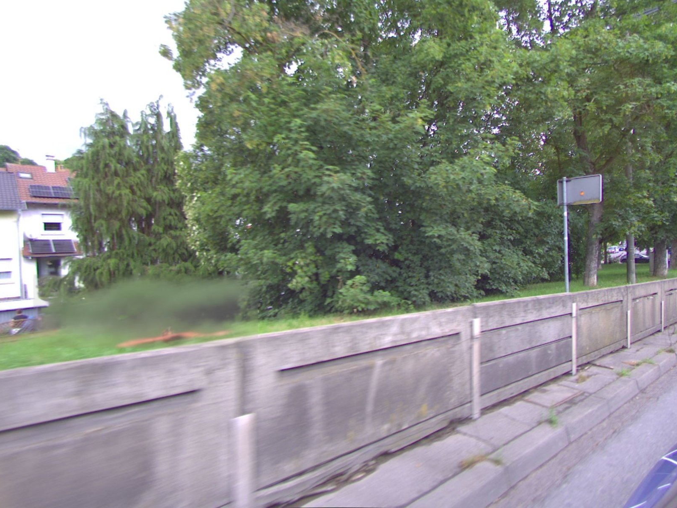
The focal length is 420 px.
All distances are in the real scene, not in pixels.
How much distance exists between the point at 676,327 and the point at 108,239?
58.9 feet

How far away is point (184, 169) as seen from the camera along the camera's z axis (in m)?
13.2

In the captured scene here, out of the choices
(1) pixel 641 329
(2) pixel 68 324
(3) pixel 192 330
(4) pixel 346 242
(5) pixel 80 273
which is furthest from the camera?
(5) pixel 80 273

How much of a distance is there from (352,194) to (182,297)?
32.9ft

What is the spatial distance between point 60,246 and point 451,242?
27292mm

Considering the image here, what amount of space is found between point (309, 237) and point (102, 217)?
12.0m

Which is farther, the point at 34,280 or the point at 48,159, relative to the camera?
the point at 48,159

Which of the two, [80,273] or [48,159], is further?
[48,159]

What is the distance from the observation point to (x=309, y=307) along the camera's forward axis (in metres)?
9.21

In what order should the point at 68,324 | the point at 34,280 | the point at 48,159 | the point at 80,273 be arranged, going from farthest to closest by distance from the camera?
1. the point at 48,159
2. the point at 34,280
3. the point at 80,273
4. the point at 68,324

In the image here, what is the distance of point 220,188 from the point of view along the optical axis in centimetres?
924

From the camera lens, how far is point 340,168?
7850 mm

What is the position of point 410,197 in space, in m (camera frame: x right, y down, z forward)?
(1.41, -1.07, 8.18)

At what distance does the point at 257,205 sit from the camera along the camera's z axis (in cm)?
879

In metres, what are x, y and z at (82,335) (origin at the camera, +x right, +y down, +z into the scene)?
(-7.82, 2.40, 12.87)

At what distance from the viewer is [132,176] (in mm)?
17439

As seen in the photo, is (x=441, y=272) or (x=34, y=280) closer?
(x=441, y=272)

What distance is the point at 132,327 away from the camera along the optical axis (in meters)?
13.7

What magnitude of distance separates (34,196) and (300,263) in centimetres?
2624

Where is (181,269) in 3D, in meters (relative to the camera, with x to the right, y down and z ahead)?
(-6.95, 0.65, 18.66)

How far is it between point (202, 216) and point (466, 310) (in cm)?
701

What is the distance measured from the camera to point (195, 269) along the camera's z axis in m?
19.5

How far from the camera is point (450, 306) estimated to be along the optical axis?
30.6ft
